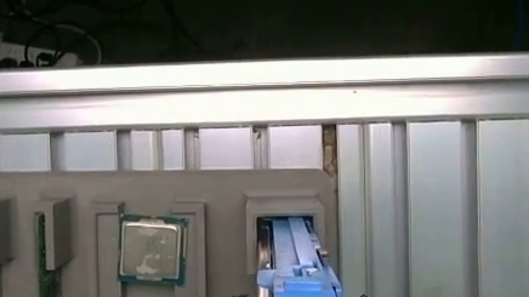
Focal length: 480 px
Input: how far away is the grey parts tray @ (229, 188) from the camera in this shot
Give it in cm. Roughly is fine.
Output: Close to 27 cm.
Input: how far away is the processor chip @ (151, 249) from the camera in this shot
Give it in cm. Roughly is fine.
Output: Close to 26 cm.
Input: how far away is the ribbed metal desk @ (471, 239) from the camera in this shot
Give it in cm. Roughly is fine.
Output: Close to 27 cm.
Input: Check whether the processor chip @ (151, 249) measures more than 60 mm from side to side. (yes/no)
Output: No.
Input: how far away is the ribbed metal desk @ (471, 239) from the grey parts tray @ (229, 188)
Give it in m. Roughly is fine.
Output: Straight line: 0.14 m.
